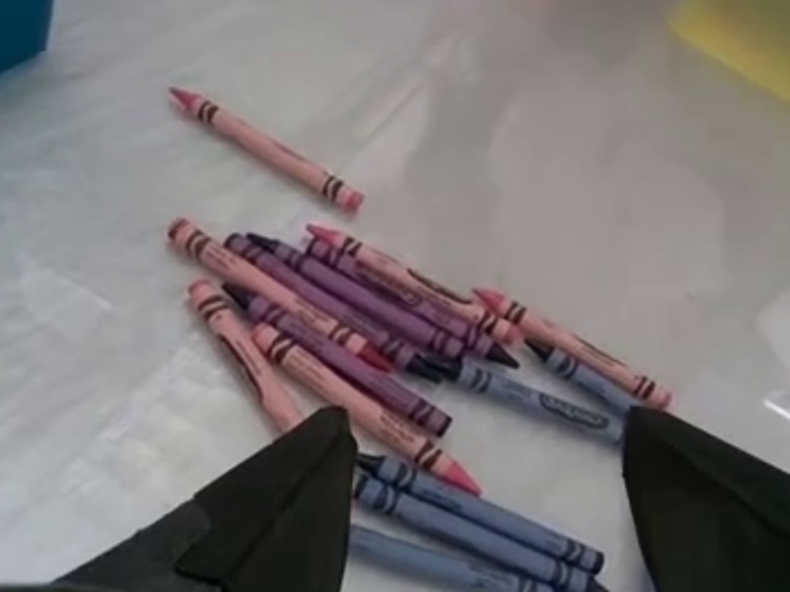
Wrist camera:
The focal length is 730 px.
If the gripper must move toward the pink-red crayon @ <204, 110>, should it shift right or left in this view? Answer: left
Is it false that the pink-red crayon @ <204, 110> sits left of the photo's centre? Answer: no
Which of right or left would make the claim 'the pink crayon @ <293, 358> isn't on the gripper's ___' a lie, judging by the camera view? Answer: left
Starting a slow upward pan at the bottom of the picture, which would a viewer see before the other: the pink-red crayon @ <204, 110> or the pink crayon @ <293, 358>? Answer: the pink crayon
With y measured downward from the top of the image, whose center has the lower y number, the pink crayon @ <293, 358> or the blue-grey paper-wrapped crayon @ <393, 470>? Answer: the pink crayon
